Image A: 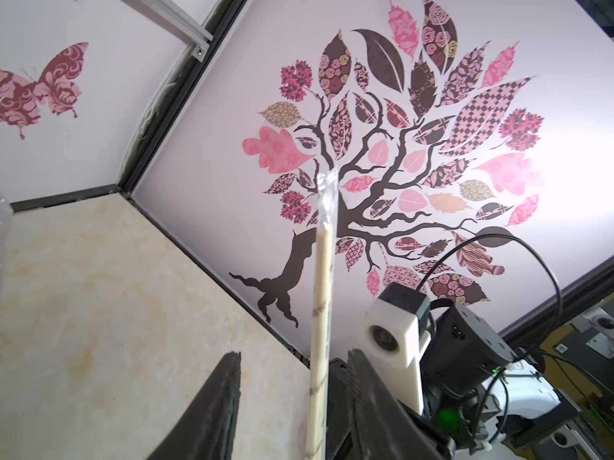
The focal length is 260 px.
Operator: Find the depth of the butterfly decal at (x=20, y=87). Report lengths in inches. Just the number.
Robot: 14
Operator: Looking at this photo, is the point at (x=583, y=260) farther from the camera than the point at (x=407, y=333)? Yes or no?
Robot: yes
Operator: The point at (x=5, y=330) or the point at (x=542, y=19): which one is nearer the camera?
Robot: point at (x=5, y=330)
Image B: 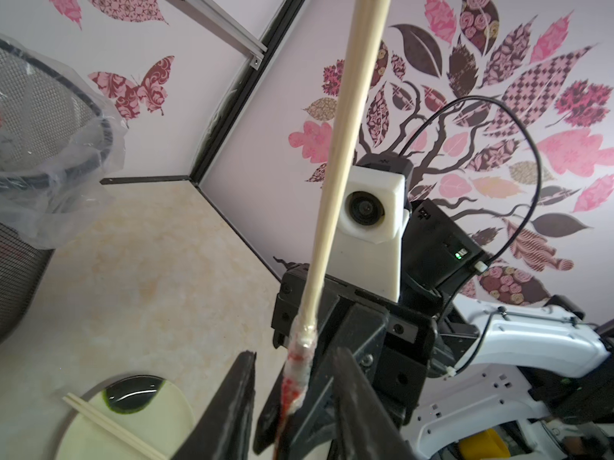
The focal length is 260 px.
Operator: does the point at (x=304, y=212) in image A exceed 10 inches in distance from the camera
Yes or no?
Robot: yes
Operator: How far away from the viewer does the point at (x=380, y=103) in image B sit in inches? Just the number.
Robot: 27
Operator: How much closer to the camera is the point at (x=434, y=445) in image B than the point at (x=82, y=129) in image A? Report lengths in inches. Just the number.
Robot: 3
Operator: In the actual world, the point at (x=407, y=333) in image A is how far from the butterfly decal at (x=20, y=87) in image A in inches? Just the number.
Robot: 24
